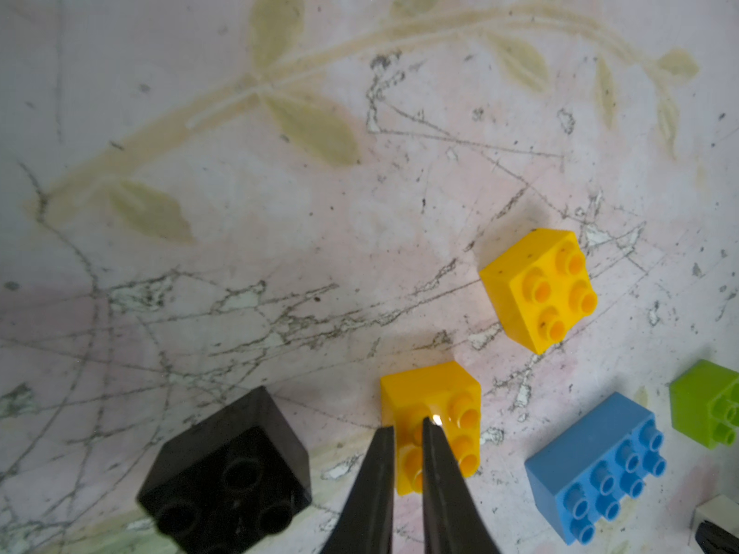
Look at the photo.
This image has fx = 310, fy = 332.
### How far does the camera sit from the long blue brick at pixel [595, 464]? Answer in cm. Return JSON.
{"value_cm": 13.8}

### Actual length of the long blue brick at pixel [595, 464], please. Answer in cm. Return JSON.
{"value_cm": 6.7}

